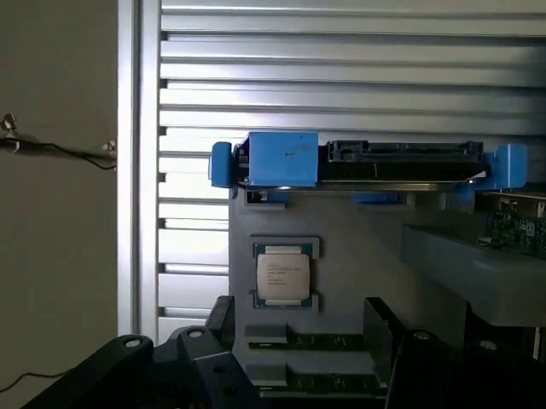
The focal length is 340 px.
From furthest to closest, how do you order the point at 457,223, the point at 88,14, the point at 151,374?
the point at 88,14 > the point at 457,223 > the point at 151,374

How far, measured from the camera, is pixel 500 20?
26.5cm

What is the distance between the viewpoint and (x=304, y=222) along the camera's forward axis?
0.273m

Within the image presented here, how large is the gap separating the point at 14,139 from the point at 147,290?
1.134ft

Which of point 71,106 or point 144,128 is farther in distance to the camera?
point 71,106

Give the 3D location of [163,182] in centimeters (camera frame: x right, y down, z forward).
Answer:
(-9.3, -2.2, 28.5)

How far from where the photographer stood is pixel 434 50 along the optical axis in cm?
26.9

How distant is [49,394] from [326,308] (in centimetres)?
22.8

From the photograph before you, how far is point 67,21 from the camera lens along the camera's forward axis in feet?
3.584

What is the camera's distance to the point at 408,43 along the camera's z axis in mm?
270

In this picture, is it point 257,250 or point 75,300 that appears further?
point 75,300

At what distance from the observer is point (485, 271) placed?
0.469 ft

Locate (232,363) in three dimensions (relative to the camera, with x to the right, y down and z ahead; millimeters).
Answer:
(-10, 39, 85)

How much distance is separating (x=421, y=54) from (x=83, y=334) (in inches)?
51.01

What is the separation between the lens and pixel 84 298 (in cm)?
113.8

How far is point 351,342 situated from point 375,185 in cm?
18.0

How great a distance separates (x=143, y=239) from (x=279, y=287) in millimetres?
123

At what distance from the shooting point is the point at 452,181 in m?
0.127

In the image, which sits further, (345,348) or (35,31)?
(35,31)

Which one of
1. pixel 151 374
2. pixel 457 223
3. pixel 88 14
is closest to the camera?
pixel 151 374

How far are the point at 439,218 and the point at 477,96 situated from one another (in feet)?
0.344

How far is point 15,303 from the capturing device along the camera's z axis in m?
1.157

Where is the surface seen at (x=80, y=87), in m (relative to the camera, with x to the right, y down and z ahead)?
(-0.634, -0.401, 1.099)
